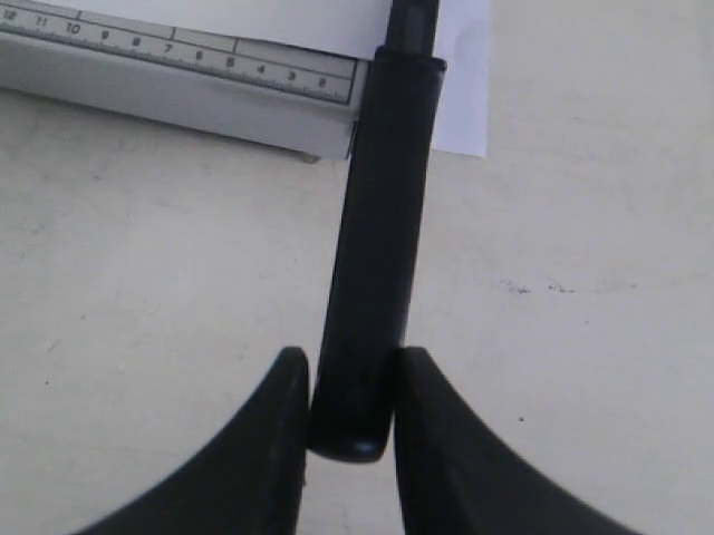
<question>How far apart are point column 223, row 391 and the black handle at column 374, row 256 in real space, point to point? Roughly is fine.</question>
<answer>88 mm</answer>
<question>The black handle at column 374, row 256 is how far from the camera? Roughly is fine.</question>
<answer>123 mm</answer>
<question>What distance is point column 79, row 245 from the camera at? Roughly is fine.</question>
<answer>191 mm</answer>
